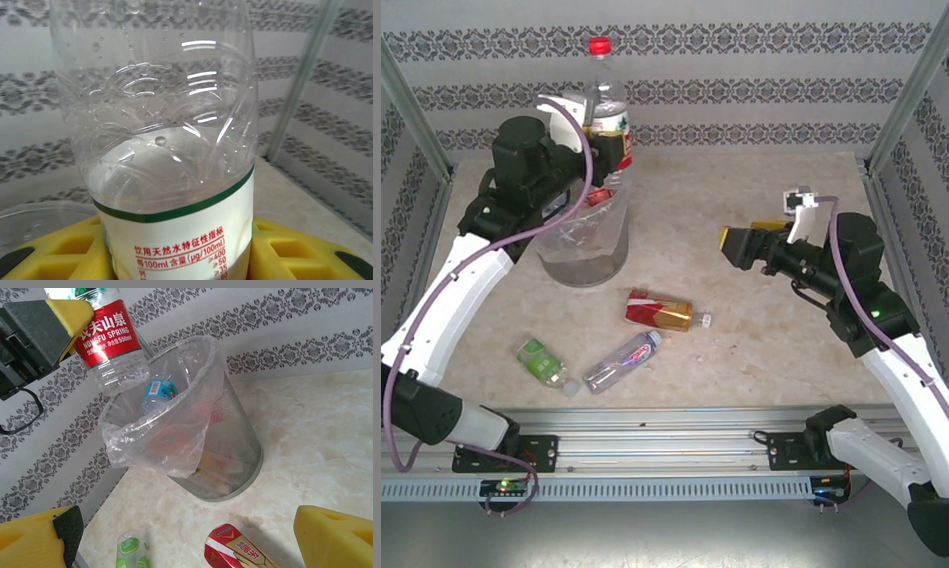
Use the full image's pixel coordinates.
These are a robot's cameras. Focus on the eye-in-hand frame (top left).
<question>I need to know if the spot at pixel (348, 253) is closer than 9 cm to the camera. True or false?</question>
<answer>true</answer>
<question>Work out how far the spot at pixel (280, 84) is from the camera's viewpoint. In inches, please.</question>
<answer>28.6 in</answer>
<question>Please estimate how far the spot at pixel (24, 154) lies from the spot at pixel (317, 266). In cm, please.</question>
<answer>49.0 cm</answer>
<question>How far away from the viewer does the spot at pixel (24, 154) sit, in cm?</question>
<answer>42.1 cm</answer>
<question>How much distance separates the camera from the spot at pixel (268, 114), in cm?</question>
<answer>77.9 cm</answer>
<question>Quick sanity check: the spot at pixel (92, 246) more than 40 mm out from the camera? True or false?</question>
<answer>true</answer>
